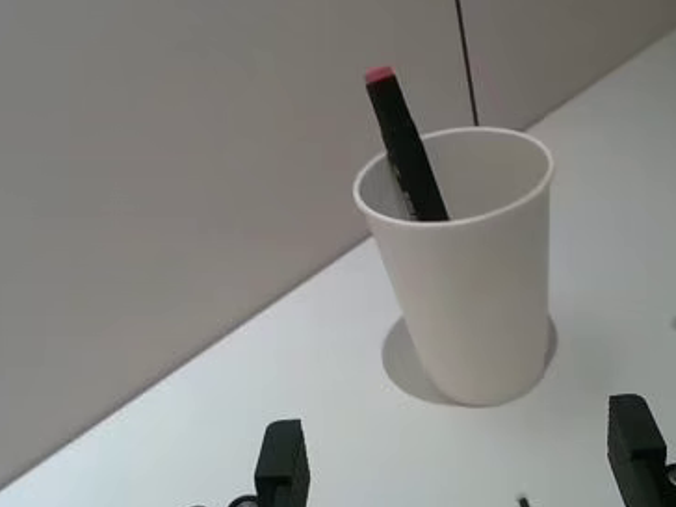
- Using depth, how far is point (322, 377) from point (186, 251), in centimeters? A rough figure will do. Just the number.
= 10
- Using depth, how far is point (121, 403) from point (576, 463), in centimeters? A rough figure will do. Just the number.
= 24
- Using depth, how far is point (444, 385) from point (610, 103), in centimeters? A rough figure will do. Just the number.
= 36
